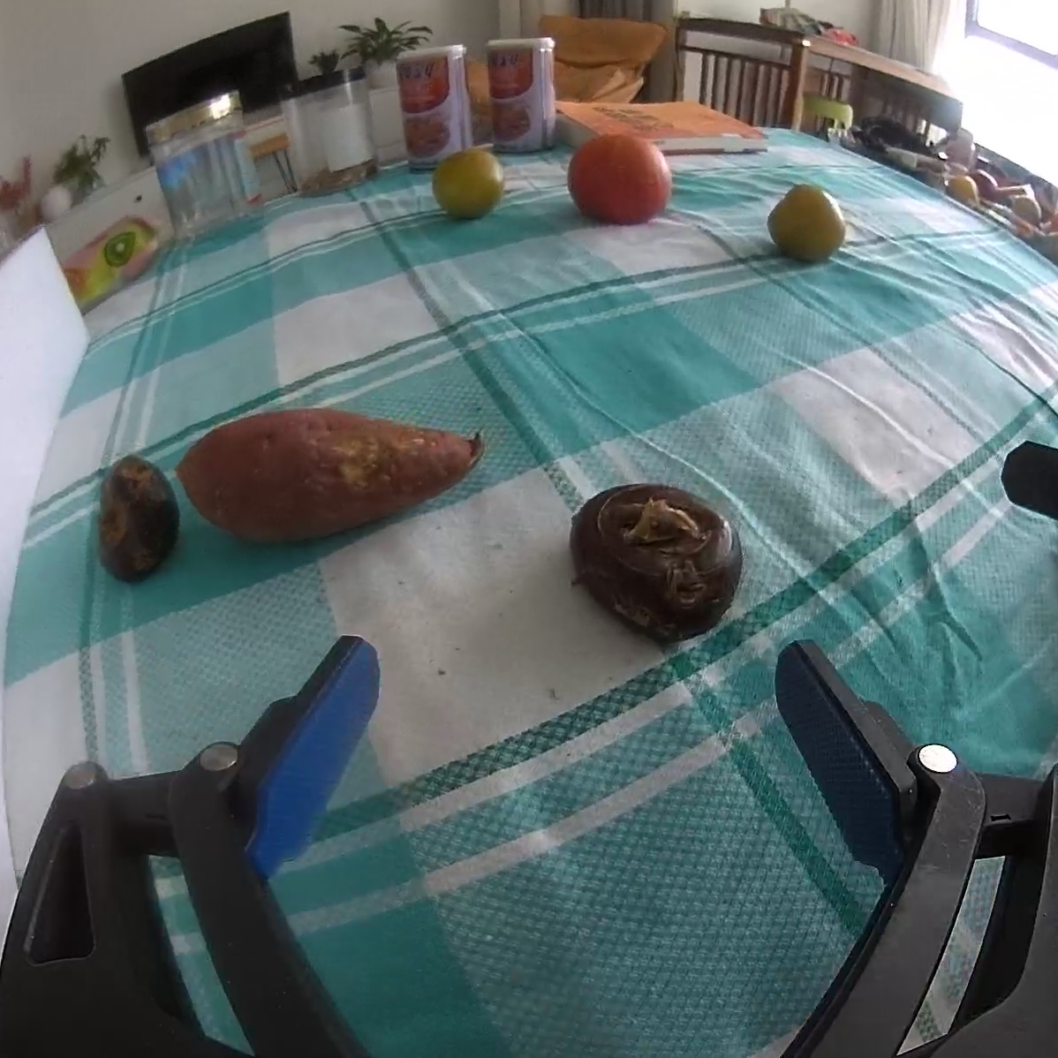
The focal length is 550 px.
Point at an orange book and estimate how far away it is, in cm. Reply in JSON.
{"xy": [661, 127], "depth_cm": 45.1}
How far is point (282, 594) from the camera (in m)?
0.145
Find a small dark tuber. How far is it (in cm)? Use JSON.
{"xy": [137, 517], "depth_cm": 13.6}
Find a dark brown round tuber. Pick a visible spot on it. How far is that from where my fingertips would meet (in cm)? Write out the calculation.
Where the fingertips would meet: pixel (572, 636), depth ≈ 13.1 cm
Dark brown round tuber: pixel (656, 562), depth ≈ 13.0 cm
Ahead = object depth - fingertip depth = 13.0 - 13.1 = -0.1 cm
Right of the fingertips ≈ 2.0 cm
Down from the fingertips ≈ -1.9 cm
Total distance = √(ahead² + right² + down²) = √((-0.1)² + 2.0² + (-1.9)²) = 2.8 cm
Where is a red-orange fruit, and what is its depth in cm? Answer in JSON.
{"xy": [618, 177], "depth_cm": 29.3}
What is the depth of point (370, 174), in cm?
41.7
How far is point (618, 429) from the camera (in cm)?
19.1
